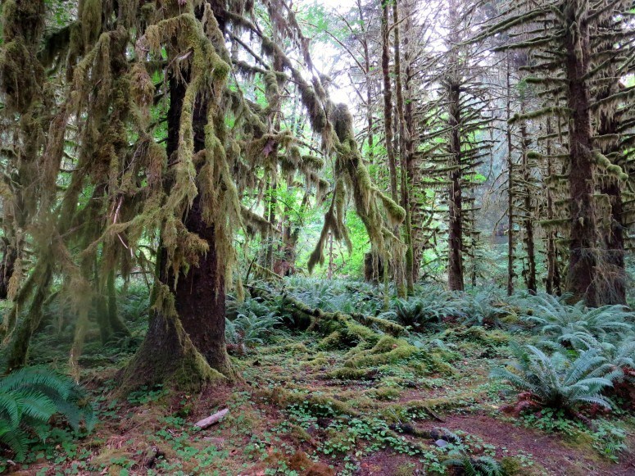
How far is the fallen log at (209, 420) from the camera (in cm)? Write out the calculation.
Opposite edges: (194, 427), (229, 410)
Real span ≈ 37.1 cm
Apparent span = √((229 - 194)² + (427 - 410)²) = 39 px
Focal length ≈ 380 px
Depth = focal length · real span / apparent span = 380 · 37.1 / 39 = 361.5 cm
